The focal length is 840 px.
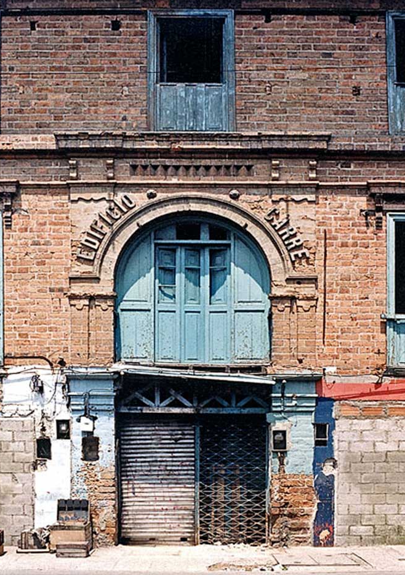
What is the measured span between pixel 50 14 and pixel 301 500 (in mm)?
8463

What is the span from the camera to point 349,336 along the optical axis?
510 inches

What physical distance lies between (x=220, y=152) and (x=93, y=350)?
3.59 metres

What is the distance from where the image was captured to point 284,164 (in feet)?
42.3

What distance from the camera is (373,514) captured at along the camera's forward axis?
42.1 ft

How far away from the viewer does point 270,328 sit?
12934 millimetres

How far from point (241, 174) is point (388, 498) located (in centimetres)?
545

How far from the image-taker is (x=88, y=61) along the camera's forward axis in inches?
511

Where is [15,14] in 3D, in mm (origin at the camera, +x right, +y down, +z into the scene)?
(-2940, -4277, 12997)

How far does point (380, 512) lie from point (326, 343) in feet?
8.79

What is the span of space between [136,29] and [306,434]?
6803 mm

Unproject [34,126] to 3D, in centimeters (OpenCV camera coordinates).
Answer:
(-262, -250, 1293)

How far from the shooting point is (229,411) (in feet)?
42.6

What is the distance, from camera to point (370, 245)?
13006 mm

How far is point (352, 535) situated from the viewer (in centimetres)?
1280

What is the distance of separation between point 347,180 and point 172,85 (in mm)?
3112

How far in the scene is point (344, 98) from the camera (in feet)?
42.8

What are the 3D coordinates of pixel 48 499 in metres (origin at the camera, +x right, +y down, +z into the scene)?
(-2.33, 3.21, 12.72)
